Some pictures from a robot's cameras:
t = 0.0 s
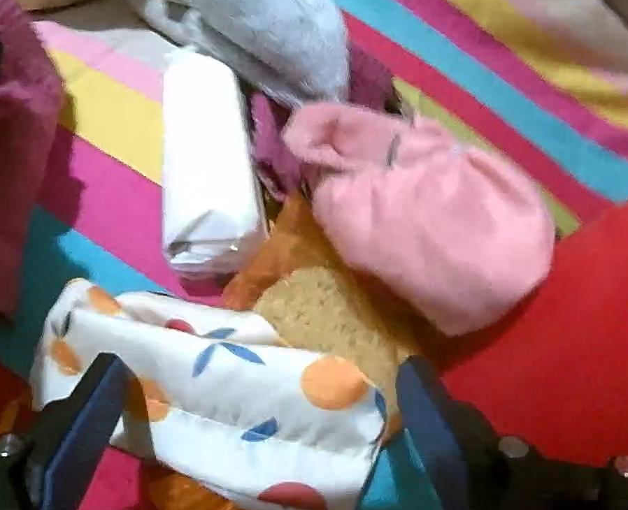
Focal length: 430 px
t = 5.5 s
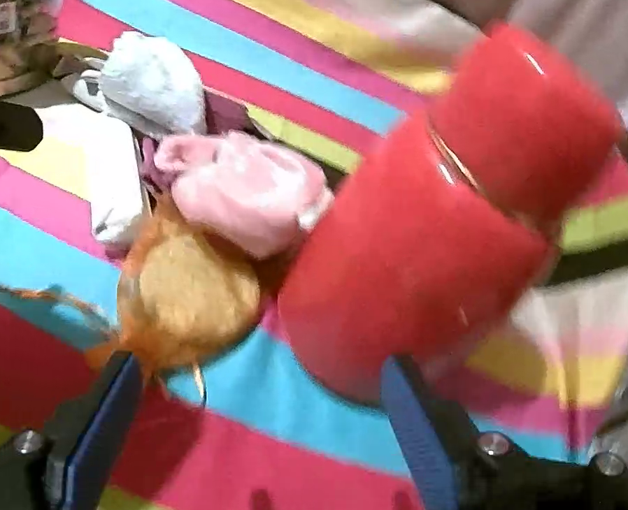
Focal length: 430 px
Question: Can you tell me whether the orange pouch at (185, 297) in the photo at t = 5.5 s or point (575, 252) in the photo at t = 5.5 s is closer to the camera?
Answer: the orange pouch at (185, 297) in the photo at t = 5.5 s

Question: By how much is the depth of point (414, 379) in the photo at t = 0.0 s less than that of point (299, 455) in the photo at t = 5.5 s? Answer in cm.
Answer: 13.5 centimeters

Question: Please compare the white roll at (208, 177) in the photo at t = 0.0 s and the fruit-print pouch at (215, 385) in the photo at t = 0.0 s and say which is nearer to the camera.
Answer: the fruit-print pouch

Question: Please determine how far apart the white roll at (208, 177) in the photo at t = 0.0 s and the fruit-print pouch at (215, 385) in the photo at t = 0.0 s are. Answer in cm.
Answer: 9.0 centimeters

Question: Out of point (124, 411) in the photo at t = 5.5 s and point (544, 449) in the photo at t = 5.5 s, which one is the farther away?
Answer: point (544, 449) in the photo at t = 5.5 s

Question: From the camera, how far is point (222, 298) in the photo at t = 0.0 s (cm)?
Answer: 16.6 centimeters

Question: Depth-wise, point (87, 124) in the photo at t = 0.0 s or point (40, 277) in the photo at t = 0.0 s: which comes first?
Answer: point (40, 277) in the photo at t = 0.0 s

